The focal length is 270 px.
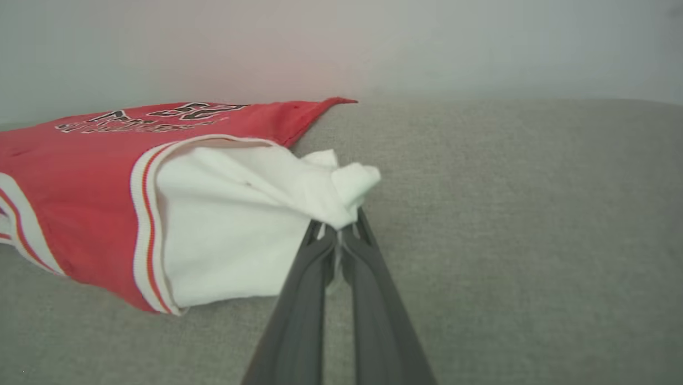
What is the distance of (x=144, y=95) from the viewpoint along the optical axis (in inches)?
17.18

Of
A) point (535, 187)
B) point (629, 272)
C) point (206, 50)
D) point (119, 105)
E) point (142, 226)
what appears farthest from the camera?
point (119, 105)

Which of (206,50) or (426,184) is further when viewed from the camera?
(206,50)

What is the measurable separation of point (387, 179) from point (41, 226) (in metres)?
0.213

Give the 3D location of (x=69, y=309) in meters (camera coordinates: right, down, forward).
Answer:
(-0.173, 0.075, 0.160)

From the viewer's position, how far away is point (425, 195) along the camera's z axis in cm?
19.3

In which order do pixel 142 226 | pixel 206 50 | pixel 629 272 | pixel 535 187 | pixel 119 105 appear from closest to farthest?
pixel 142 226 < pixel 629 272 < pixel 535 187 < pixel 206 50 < pixel 119 105

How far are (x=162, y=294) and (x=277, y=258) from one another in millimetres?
60

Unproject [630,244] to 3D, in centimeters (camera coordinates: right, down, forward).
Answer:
(18.1, 3.3, 16.4)

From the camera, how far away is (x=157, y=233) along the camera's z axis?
0.399 feet

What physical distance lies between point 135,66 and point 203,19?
0.151 meters

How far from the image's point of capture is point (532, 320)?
0.468ft

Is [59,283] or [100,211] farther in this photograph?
[59,283]

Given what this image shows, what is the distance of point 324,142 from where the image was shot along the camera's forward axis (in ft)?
0.775

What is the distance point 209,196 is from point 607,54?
506 millimetres

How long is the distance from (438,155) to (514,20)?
25.0 centimetres

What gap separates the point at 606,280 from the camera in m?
0.152

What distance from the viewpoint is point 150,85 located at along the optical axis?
42.1cm

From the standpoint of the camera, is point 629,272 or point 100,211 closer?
point 100,211

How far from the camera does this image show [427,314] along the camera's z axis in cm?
14.7

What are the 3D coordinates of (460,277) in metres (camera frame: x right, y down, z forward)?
(0.069, 0.049, 0.158)

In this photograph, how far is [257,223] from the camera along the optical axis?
11.8 centimetres

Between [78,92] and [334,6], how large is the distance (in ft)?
1.529
